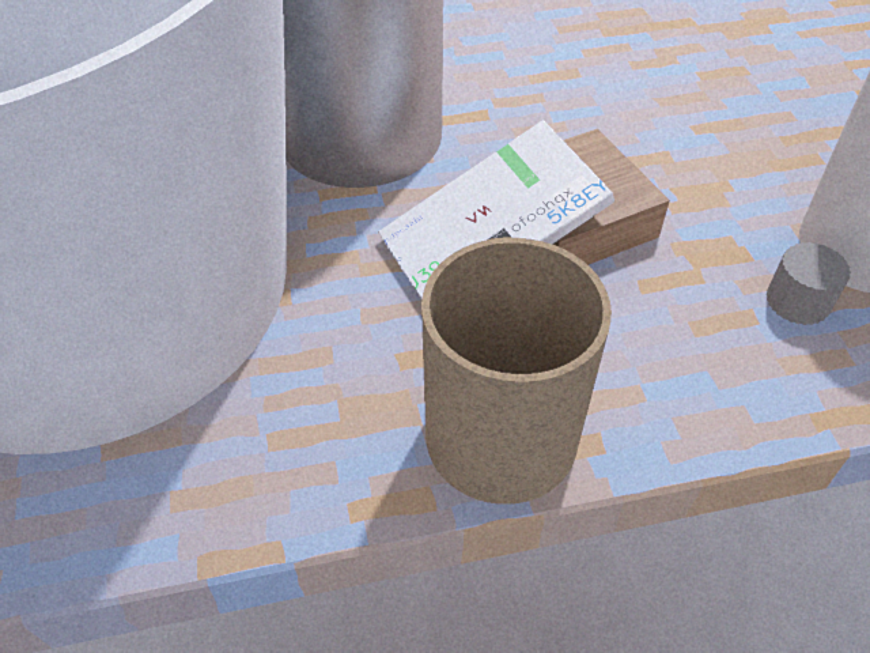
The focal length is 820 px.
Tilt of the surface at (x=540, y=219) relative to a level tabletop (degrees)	22 deg
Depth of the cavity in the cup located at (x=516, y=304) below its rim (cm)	7.5 centimetres
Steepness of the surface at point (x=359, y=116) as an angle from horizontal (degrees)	90 deg
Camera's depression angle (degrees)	51 deg
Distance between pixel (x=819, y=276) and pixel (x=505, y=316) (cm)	14.1 centimetres
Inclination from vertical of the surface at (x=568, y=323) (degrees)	0 deg
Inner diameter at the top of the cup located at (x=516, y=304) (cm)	5.5 centimetres
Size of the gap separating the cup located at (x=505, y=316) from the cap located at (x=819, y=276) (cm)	11.0 centimetres
